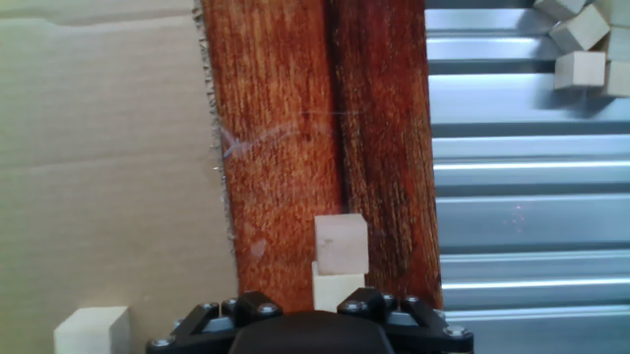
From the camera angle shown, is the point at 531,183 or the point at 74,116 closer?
the point at 74,116

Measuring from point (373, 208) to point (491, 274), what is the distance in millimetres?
92

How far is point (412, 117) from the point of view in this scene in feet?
0.928

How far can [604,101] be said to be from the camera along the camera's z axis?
289 mm

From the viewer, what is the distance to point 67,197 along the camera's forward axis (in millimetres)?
269

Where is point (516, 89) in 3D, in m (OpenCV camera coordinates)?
(0.127, -0.053, 0.285)

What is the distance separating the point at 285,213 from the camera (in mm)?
285

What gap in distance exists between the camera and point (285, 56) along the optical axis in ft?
0.903

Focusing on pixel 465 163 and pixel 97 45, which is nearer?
pixel 97 45

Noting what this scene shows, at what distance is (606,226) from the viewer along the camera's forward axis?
0.297m

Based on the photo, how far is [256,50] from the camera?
274 millimetres

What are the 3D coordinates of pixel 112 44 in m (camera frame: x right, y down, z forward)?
(-0.121, -0.076, 0.263)

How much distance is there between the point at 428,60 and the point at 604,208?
6.05 inches

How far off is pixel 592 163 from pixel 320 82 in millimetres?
186

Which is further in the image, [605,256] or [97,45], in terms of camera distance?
[605,256]

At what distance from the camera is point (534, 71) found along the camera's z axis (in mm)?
285

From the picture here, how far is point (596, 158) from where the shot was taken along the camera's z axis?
292mm

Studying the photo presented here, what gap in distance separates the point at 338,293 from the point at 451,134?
4.86 inches

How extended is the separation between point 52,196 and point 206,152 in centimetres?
9.5

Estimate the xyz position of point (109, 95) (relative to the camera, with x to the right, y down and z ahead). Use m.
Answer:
(-0.124, -0.046, 0.266)

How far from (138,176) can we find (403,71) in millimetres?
176
